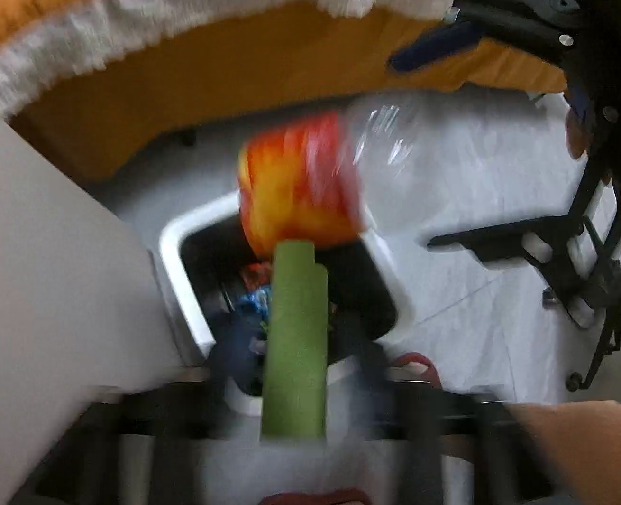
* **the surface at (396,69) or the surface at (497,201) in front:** the surface at (396,69)
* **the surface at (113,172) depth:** 44.3 cm
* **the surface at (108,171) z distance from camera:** 43.4 cm
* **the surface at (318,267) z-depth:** 13.5 cm
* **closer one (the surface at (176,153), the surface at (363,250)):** the surface at (363,250)
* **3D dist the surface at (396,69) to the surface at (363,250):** 20.4 cm
